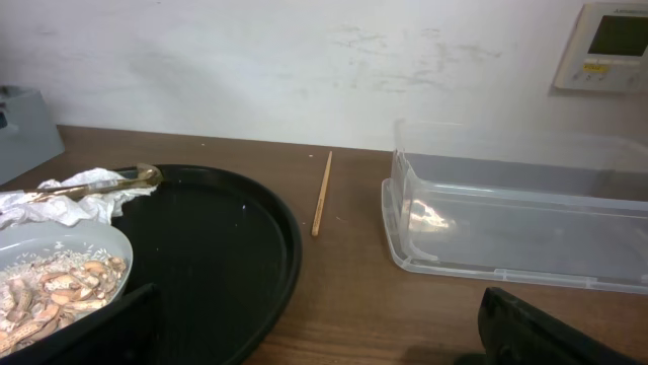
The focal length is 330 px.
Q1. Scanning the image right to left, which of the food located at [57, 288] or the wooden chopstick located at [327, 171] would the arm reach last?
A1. the food

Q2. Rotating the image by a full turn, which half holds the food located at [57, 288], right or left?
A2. left

